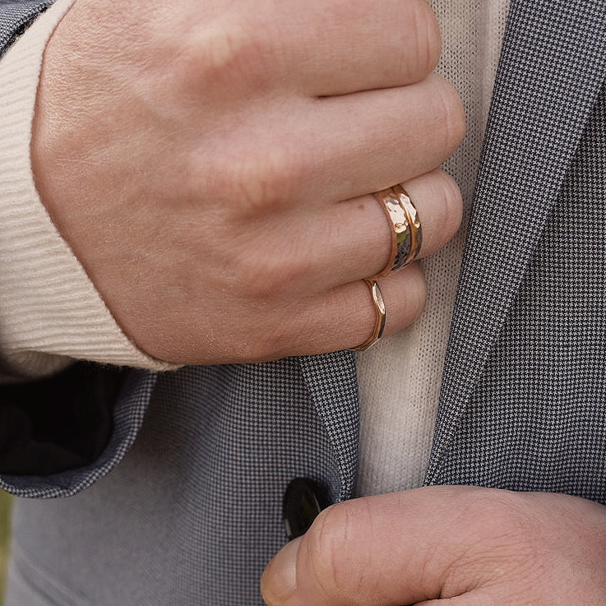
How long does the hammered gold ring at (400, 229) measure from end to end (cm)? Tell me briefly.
About 2.3 cm, I think.
